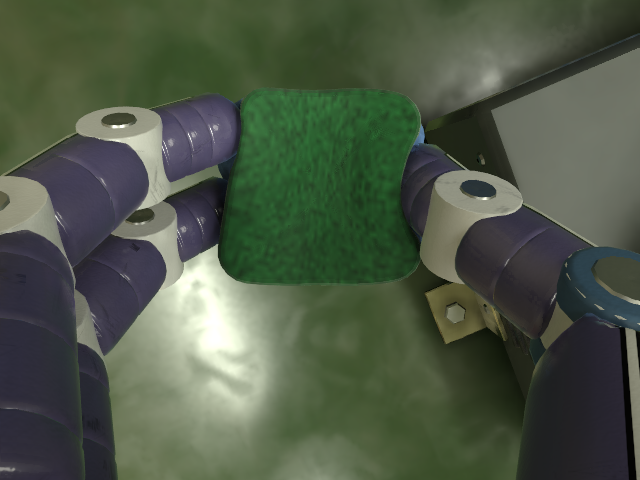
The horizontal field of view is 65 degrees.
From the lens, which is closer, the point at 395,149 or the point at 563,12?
the point at 395,149

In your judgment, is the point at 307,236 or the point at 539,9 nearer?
the point at 307,236

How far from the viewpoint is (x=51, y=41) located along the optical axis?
0.812ft

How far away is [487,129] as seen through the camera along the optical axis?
0.579 feet

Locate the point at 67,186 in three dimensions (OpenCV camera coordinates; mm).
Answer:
(-41, -9, 81)

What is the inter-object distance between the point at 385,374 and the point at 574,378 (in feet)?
0.720

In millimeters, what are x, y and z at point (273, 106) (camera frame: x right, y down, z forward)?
(-11, -30, 113)

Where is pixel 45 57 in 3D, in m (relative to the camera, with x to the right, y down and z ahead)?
(-0.137, -0.091, 0.249)

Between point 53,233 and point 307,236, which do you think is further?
point 307,236

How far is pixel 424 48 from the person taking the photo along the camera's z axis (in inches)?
10.11

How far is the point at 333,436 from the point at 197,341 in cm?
9.4

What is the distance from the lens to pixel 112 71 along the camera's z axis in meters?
0.252

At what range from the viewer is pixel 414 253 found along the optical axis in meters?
0.118

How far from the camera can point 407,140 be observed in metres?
0.114

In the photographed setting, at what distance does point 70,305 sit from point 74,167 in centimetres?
2.8

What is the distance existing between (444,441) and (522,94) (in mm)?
200

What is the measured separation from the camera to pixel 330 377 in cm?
27.8

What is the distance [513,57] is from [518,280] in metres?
0.208

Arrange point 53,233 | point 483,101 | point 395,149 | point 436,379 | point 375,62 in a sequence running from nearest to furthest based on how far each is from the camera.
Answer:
point 53,233
point 395,149
point 483,101
point 375,62
point 436,379

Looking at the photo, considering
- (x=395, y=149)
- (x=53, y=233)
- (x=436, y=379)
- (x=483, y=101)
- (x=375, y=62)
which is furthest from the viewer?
(x=436, y=379)

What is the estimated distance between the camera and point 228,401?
0.910 feet

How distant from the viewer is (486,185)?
106mm
